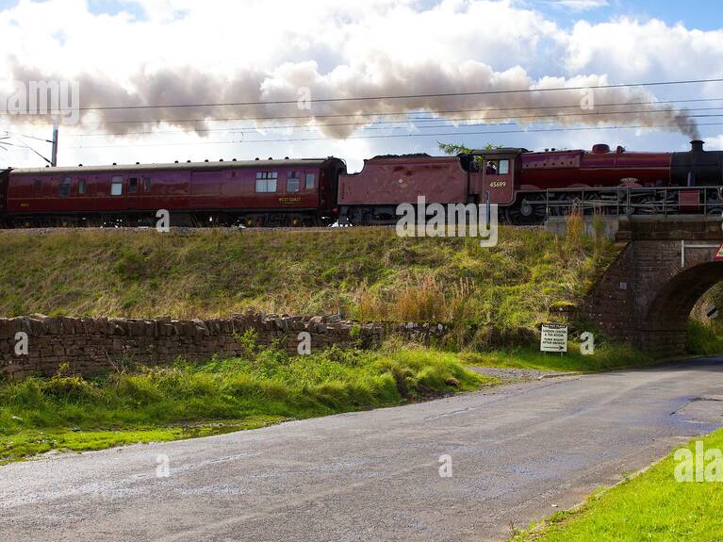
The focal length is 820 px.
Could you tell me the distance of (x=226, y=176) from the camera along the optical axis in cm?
4294

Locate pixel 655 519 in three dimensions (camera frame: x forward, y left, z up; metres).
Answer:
(6.71, -2.47, -2.09)

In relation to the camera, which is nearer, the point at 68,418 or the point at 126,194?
the point at 68,418

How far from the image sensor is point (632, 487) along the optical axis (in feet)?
28.0

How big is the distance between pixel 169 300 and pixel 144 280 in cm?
294

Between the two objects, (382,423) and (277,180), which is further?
(277,180)

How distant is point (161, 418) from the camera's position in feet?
48.2

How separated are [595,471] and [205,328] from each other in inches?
439

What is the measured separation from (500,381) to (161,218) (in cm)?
2622

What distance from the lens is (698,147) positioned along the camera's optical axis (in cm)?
3460

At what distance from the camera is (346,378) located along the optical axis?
18871 mm

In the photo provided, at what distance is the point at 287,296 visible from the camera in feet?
116

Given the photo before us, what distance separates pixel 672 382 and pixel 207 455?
16.8m

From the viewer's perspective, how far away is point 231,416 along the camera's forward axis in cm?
1549

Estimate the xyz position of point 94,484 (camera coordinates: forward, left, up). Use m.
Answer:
(9.31, 2.88, -2.32)

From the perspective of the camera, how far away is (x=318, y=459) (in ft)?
36.2

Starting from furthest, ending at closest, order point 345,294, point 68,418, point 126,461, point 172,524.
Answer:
point 345,294, point 68,418, point 126,461, point 172,524

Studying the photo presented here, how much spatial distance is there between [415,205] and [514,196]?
4844mm

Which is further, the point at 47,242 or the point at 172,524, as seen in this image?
the point at 47,242

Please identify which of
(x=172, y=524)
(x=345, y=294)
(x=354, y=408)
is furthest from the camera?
(x=345, y=294)

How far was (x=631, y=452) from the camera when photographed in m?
11.8

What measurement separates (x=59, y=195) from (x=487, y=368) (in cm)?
2952

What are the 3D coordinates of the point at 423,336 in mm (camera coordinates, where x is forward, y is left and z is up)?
(29051, -2218, -2303)
